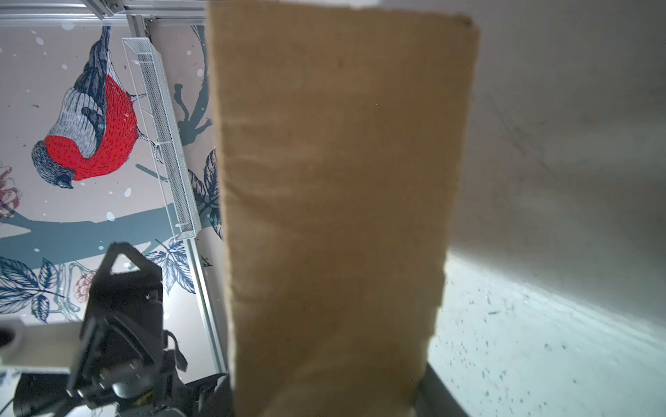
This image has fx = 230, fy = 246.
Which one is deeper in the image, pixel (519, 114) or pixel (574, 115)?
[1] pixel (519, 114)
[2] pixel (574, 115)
[1] pixel (519, 114)
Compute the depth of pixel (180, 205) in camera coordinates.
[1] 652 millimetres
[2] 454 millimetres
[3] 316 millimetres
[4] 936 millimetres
[1] 652 millimetres
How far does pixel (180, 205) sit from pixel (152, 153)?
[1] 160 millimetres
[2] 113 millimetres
[1] 160 millimetres
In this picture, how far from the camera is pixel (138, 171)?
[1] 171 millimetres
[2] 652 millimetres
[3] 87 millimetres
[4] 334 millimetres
[2] 652 millimetres
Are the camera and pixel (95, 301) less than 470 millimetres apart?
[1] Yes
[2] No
[1] Yes
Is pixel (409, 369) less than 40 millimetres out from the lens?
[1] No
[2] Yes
[1] No
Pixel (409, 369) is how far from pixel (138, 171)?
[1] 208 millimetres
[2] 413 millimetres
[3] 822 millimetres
[3] 822 millimetres
